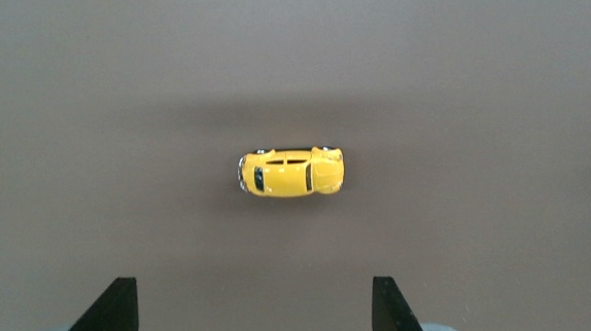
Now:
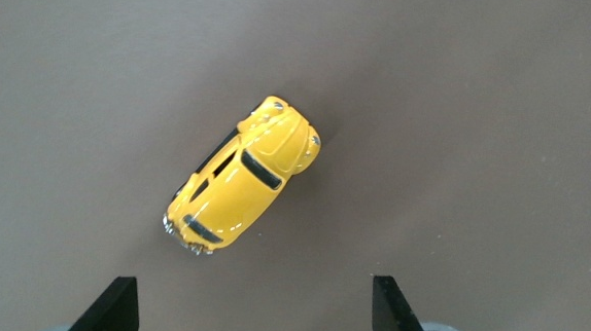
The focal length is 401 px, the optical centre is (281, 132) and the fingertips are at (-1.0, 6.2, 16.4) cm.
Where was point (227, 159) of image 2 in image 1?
[298, 159]
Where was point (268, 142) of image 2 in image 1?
[322, 168]
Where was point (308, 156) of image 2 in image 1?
[331, 189]
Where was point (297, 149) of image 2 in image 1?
[329, 182]
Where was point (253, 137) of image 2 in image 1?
[318, 160]
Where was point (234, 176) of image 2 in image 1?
[296, 170]
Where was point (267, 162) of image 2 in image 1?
[313, 177]
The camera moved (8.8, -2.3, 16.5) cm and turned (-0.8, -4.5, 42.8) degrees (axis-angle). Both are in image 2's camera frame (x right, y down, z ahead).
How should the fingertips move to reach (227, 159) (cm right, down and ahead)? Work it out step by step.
Same point in image 1: (298, 159)
Lens distortion: small
With the camera's turn undone = (298, 159) rotated by (0.8, 4.5, -42.8) degrees = (339, 124)
Disparity in x = 339 - 227 = 112 px
Pixels from centre = 339 - 281 = 58 px
Depth = (focal length * move right - pixels from centre * move ahead) / disparity = (401 * 8.8 - 58 * 16.5) / 112 = (3528.8 - 957) / 112 = 2571.8 / 112 = 23.0 cm
Right of the camera = (x - centre x) * depth / focal length = (227 - 281) * 23.0 / 401 = -3.1 cm
Down from the camera = (y - centre y) * depth / focal length = (159 - 132) * 23.0 / 401 = 1.5 cm
From the fingertips = (right, down, depth) - fingertips = (-3.1, 1.5, 23.0) - (-1.0, 6.2, 16.4) = (-2.1, -4.7, 6.6) cm
Between the fingers? no
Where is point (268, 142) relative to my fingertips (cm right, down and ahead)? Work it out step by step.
Same point in image 1: (322, 168)
Lens distortion: small
With the camera's turn undone = (322, 168) rotated by (0.8, 4.5, -42.8) degrees = (363, 114)
Disparity in x = 363 - 268 = 95 px
Pixels from centre = 363 - 281 = 82 px
Depth = (focal length * move right - pixels from centre * move ahead) / disparity = (401 * 8.8 - 82 * 16.5) / 95 = (3528.8 - 1353) / 95 = 2175.8 / 95 = 22.9 cm
Right of the camera = (x - centre x) * depth / focal length = (268 - 281) * 22.9 / 401 = -0.7 cm
Down from the camera = (y - centre y) * depth / focal length = (142 - 132) * 22.9 / 401 = 0.6 cm
From the fingertips = (right, down, depth) - fingertips = (-0.7, 0.6, 22.9) - (-1.0, 6.2, 16.4) = (0.3, -5.6, 6.5) cm
Between the fingers? no
